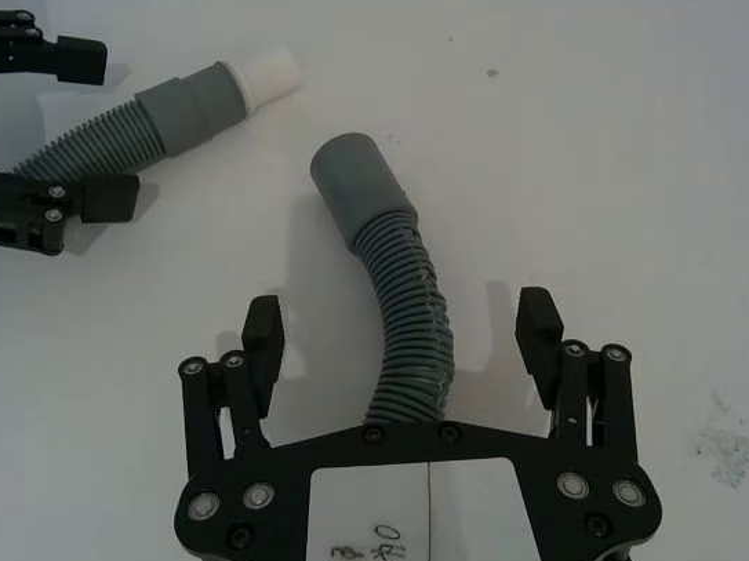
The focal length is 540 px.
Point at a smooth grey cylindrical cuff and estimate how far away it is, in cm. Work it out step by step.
Position in the image: (357, 185)
Edge pixels: (326, 203), (390, 169)
Apparent size = √((390 − 326)² + (203 − 169)²) = 72 px
True size ≈ 2.3 cm
Distance = focal length × true size ÷ apparent size = 540 × 2.3 ÷ 72 = 17.2 cm
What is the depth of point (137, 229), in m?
0.190
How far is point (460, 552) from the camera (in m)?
0.092
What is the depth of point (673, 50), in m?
0.224
